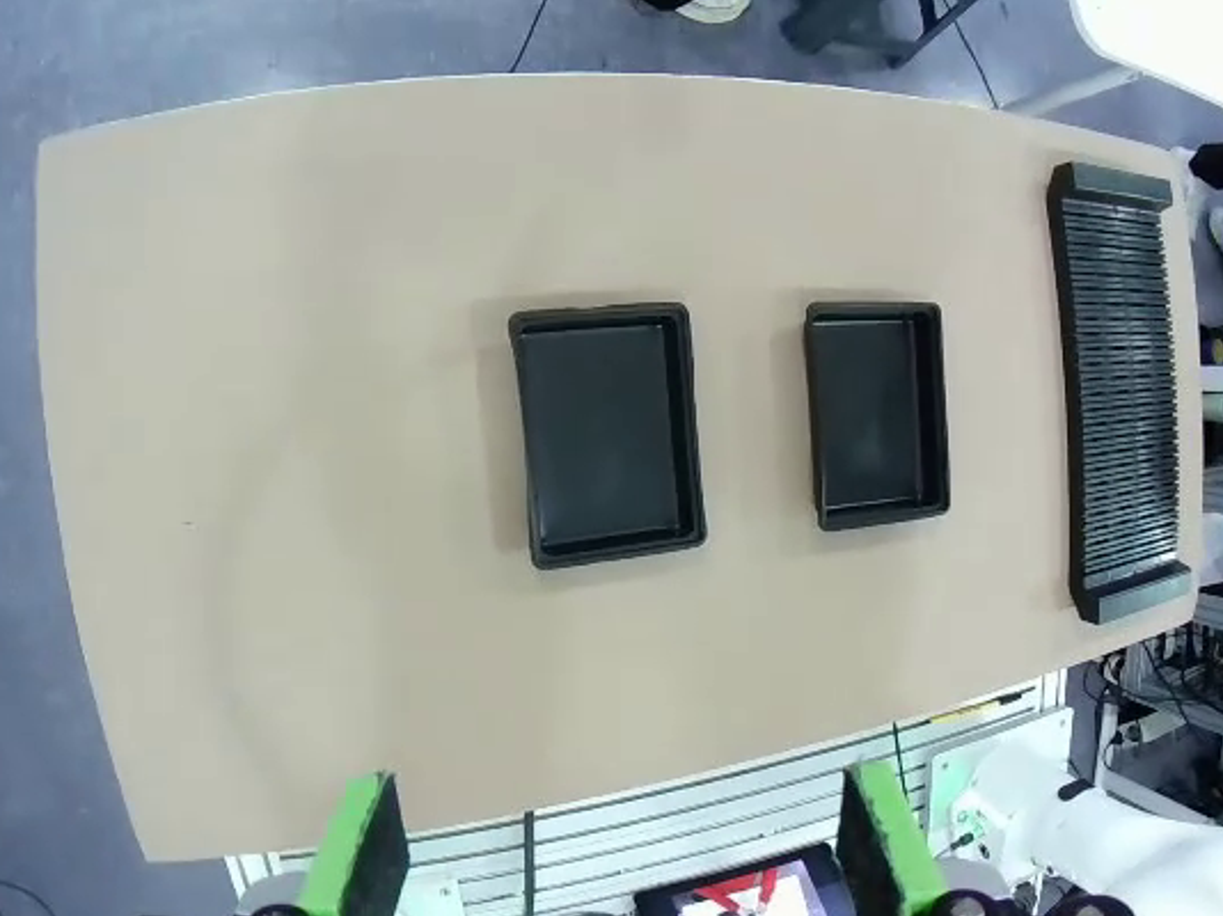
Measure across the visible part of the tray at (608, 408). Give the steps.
Physical span ≈ 18.8 cm
Edge pixels: (597, 309), (621, 558)
Span in the image = √((621 - 597)² + (558 - 309)²) = 250 px
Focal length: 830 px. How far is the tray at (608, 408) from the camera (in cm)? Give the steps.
Depth = focal length × physical span / span in the image = 830 × 18.8 / 250 = 62.4 cm
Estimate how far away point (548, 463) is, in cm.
62.9
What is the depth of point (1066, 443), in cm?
77.6
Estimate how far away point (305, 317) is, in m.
0.563
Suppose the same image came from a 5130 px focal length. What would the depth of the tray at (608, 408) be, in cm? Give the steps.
Depth = focal length × physical span / span in the image = 5130 × 18.8 / 250 = 385.8 cm
